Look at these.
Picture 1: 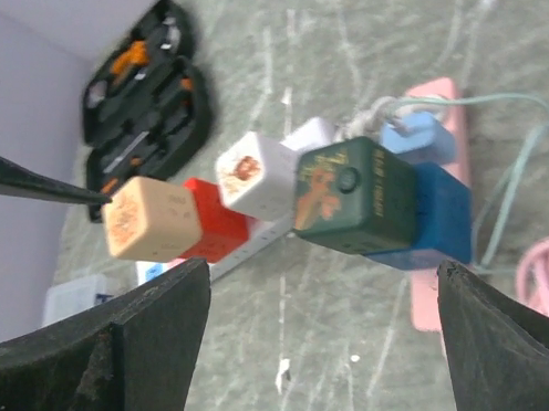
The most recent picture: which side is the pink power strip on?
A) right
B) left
A
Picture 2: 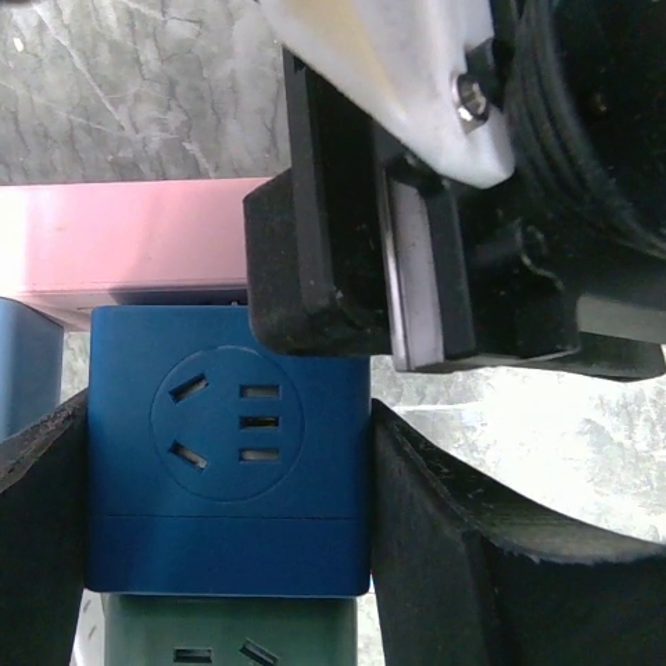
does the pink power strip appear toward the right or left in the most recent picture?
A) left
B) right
A
